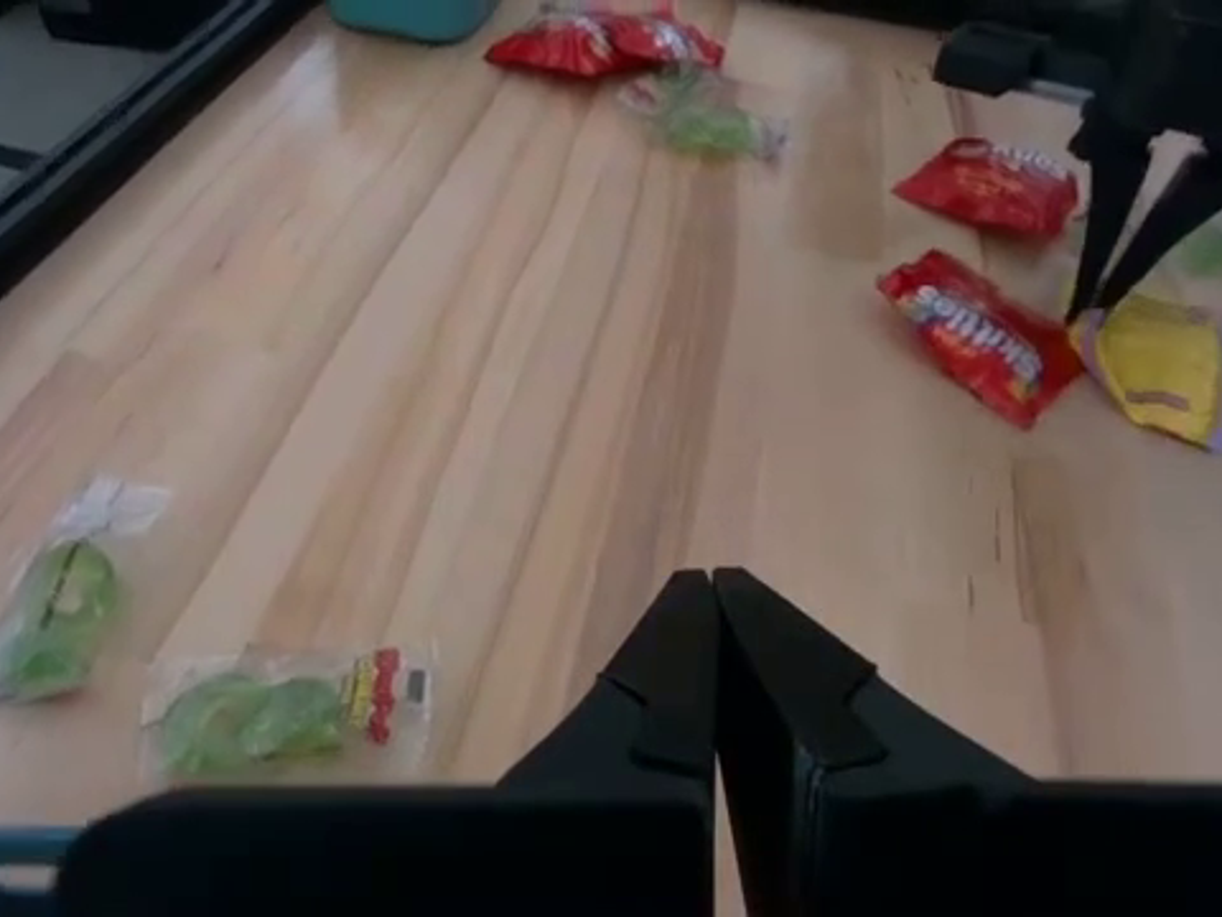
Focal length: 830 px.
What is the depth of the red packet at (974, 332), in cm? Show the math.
Real size ≈ 8.2 cm
Edge pixels: (889, 276), (1060, 390)
Size in pixels = sqrt((1060 - 889)^2 + (390 - 276)^2) = 206 px
Distance = focal length * real size / size in pixels = 830 * 8.2 / 206 = 33.0 cm
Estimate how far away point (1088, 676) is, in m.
0.249
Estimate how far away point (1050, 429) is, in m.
0.314
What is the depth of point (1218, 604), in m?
0.269
